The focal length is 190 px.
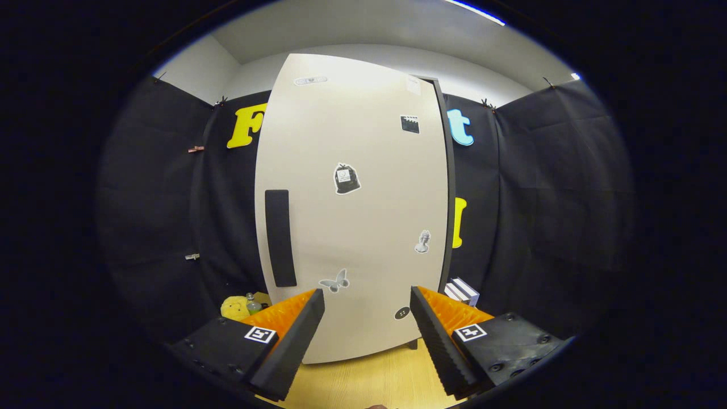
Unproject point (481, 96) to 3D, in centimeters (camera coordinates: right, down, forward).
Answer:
(74.3, -86.6, 81.3)

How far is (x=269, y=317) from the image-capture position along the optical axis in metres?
0.092

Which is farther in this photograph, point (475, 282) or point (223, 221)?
point (475, 282)

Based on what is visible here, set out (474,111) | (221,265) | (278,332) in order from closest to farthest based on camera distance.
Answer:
(278,332), (221,265), (474,111)

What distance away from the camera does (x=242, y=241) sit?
70.5cm

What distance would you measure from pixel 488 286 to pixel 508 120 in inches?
45.27

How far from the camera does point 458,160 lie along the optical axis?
83.2cm

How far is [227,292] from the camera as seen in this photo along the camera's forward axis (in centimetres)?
66.9

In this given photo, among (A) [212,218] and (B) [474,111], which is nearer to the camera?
(A) [212,218]

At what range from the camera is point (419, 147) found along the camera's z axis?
0.308 metres

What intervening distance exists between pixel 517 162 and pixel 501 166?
118 mm

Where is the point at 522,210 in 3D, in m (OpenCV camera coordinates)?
(0.810, -0.009, 0.730)

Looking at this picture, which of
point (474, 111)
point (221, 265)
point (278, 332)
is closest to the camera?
point (278, 332)

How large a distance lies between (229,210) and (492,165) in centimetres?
138.4

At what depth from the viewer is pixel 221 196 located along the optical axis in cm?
68.4

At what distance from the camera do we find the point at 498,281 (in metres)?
0.810

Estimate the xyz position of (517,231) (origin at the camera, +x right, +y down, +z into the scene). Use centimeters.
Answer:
(79.6, 12.0, 75.5)

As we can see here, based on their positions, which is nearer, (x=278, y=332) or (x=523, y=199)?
(x=278, y=332)

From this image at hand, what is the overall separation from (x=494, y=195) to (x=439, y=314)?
3.344 feet

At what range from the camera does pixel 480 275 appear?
2.921 feet

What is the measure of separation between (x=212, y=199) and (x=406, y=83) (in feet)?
3.113

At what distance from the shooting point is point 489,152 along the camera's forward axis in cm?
83.9

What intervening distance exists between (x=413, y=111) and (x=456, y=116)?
0.747m
